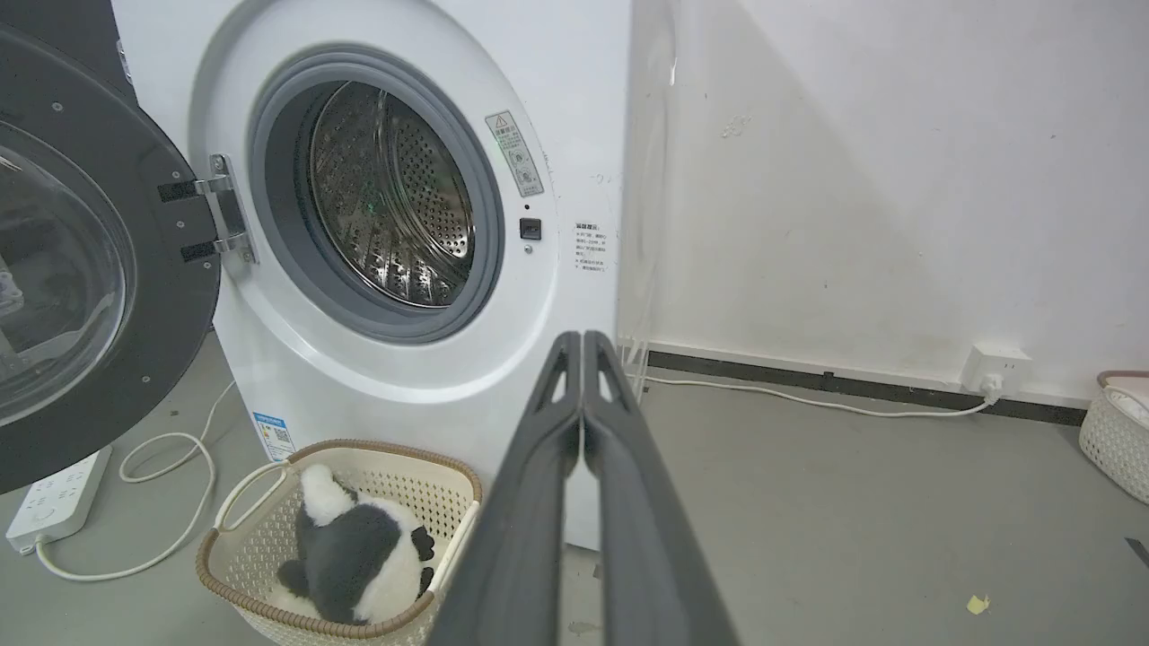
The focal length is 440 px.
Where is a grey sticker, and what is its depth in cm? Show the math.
Location: (500, 122)
Edges: (497, 114), (535, 194)
Apparent size = sqrt((535 - 497)**2 + (194 - 114)**2) = 89 px
Actual size ~ 8.1 cm
Depth = focal length * actual size / apparent size = 440 * 8.1 / 89 = 40.0 cm
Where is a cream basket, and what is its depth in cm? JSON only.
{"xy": [413, 476], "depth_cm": 63.3}
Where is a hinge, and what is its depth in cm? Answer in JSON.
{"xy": [217, 187], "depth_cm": 53.4}
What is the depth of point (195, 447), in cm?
84.7
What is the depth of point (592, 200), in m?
0.403
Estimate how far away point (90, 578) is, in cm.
59.7
